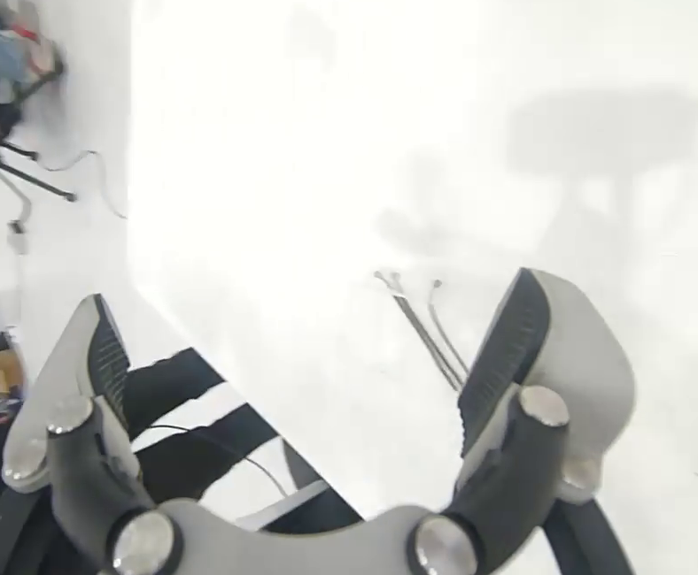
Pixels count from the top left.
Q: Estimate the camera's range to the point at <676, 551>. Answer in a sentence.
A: The camera sees the point at <676, 551> at a depth of 24.2 centimetres.
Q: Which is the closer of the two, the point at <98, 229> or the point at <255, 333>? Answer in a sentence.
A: From the camera's viewpoint, the closer of the point at <98, 229> and the point at <255, 333> is the point at <255, 333>.
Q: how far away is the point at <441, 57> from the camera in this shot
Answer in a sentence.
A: From the lens, the point at <441, 57> is about 22.7 centimetres away.
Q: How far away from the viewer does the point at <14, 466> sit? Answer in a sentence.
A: By my estimate, the point at <14, 466> is 7.0 centimetres from the camera.
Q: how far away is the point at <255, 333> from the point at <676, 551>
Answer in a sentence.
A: Measured point to point, the point at <676, 551> and the point at <255, 333> are 32.2 centimetres apart.
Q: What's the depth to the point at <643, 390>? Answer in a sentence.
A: The point at <643, 390> sits 22.7 centimetres from the camera.
